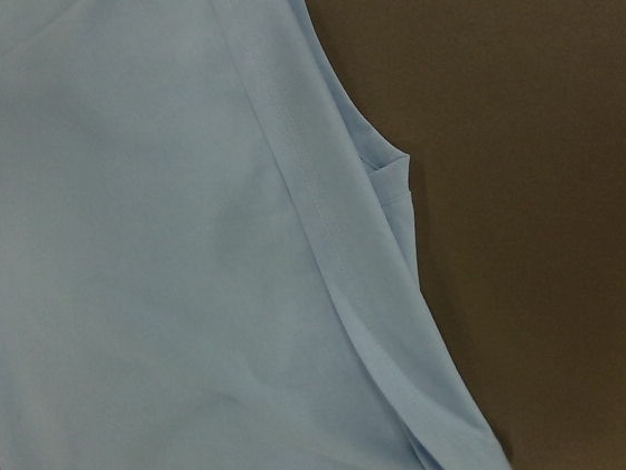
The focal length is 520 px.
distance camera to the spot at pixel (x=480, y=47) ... 25.4 centimeters
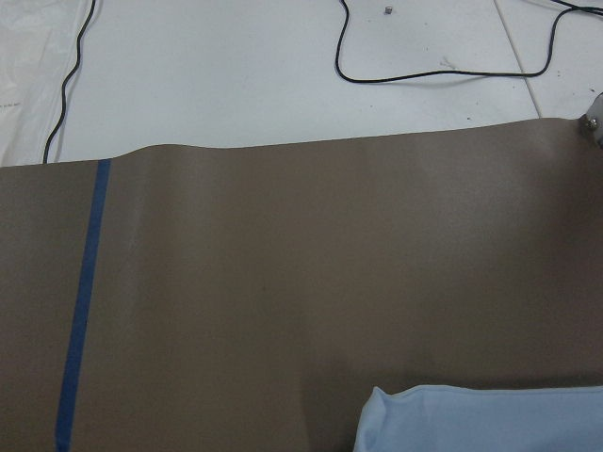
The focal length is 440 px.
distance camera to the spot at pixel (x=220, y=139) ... 48.0 centimeters
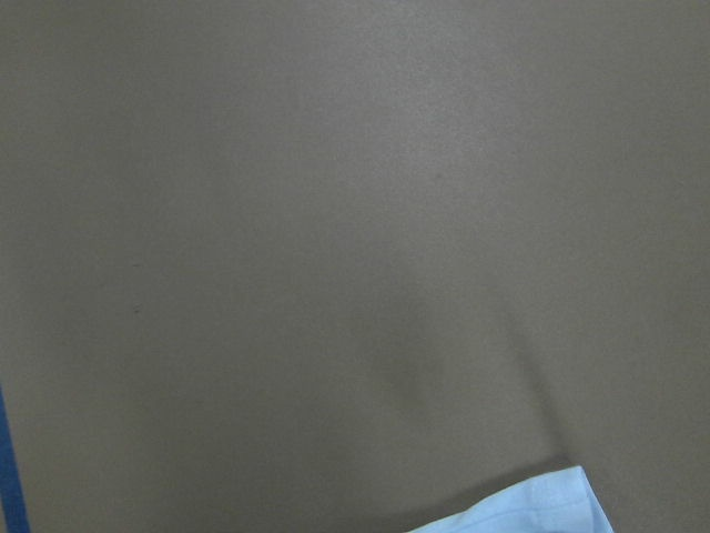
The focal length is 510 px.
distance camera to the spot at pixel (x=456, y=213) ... 23.5 centimeters
